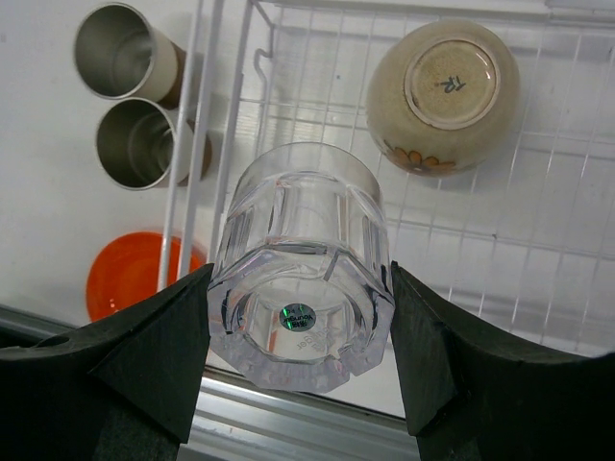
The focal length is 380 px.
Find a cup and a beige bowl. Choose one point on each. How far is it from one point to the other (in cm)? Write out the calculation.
Cup: pixel (125, 58), depth ≈ 35.5 cm
Beige bowl: pixel (443, 93), depth ≈ 24.8 cm
Gap across the image ≈ 27.5 cm
Depth gap = 35.5 − 24.8 = 10.7 cm
Straight-line distance = √(gap across the image² + depth gap²) = √(27.5² + 10.7²) = 29.5 cm
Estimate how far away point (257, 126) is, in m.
0.381
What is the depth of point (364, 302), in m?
0.128
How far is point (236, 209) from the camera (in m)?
0.148
